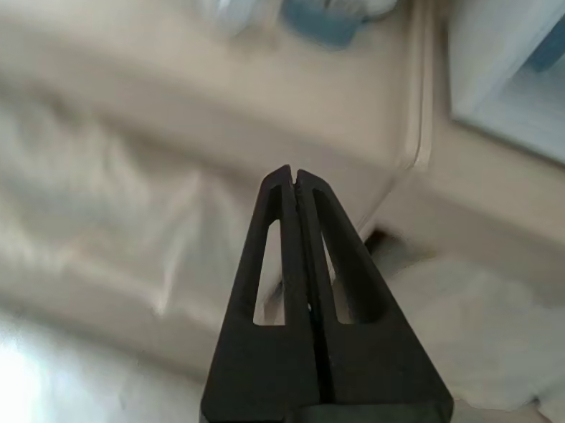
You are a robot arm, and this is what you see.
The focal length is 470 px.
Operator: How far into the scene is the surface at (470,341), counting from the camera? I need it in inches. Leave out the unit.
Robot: 35.7
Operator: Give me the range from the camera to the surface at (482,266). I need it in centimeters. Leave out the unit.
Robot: 64.3
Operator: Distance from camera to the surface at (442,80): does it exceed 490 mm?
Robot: Yep.
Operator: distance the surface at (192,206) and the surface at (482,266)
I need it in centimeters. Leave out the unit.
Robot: 47.3
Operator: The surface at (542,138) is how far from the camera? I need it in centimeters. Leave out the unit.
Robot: 62.9
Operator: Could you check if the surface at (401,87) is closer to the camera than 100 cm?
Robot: Yep.
